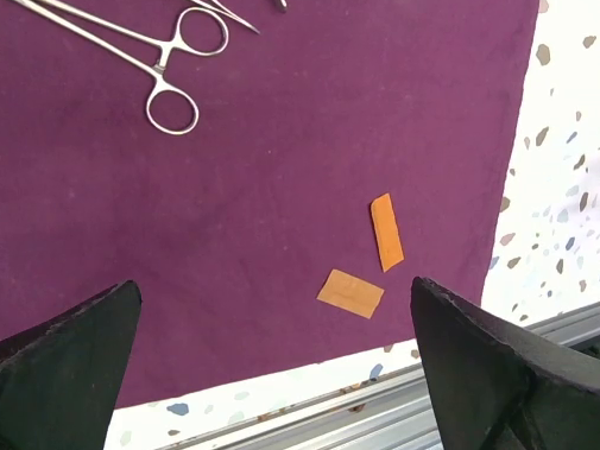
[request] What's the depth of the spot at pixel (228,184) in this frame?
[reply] In this image, the depth of the spot at pixel (228,184) is roughly 272 mm.
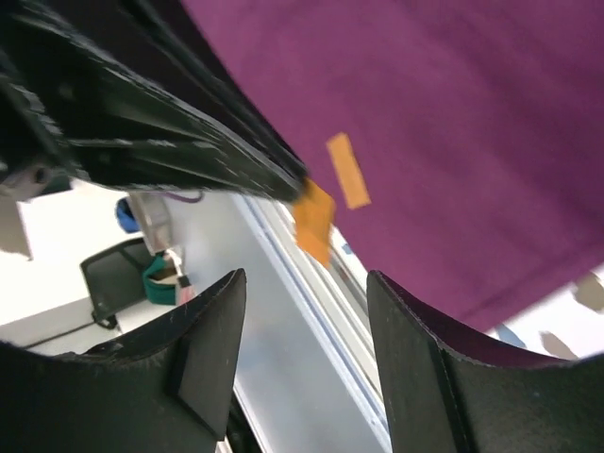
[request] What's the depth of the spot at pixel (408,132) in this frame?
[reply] In this image, the depth of the spot at pixel (408,132) is roughly 229 mm.
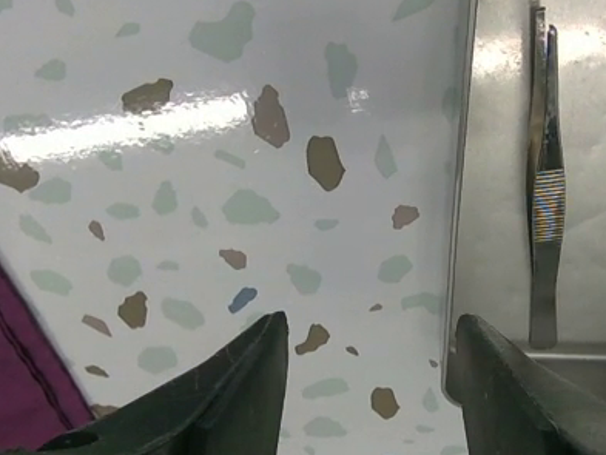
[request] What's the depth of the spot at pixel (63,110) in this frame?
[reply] In this image, the depth of the spot at pixel (63,110) is roughly 211 mm.
